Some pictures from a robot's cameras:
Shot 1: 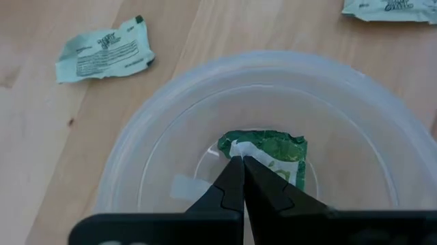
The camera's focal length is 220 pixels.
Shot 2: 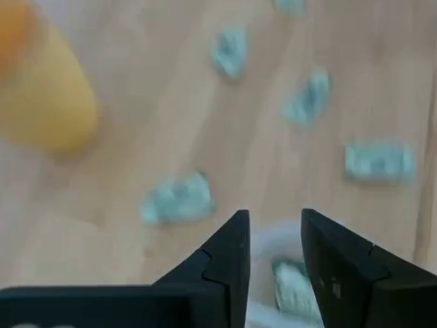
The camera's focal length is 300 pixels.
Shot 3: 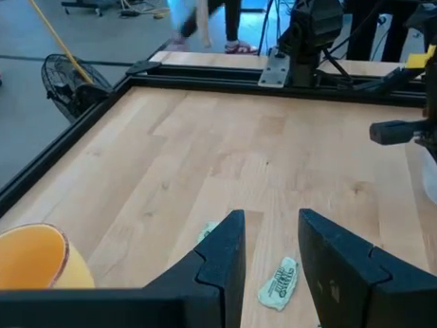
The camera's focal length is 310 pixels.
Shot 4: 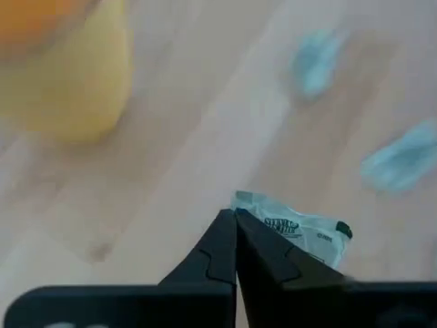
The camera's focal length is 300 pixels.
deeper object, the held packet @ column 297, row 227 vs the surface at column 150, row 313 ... The held packet @ column 297, row 227
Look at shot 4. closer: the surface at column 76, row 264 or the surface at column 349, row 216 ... The surface at column 76, row 264
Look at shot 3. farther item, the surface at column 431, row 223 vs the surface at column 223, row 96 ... The surface at column 223, row 96
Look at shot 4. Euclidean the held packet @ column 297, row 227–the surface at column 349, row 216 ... 8.5 centimetres
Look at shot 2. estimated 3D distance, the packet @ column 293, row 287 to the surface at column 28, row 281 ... 19.7 centimetres
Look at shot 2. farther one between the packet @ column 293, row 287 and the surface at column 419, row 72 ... The surface at column 419, row 72
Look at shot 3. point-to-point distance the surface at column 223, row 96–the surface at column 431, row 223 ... 41.6 centimetres
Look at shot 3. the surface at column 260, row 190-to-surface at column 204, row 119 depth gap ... 14.4 centimetres
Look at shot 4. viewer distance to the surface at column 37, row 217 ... 16.7 centimetres
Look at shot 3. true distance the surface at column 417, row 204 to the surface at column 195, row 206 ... 28.5 centimetres
